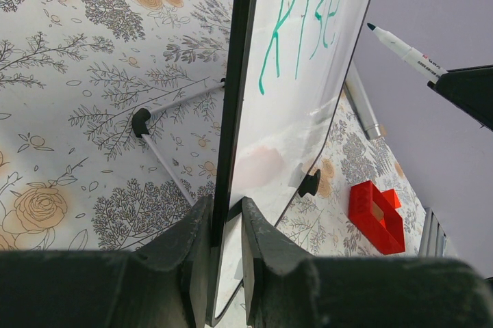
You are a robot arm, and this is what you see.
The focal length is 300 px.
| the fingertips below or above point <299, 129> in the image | below |
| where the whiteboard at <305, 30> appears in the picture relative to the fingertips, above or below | above |
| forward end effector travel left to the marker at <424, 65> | 0.11 m |
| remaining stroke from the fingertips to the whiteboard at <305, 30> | 0.06 m |
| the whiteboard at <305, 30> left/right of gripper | right |
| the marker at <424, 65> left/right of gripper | right |
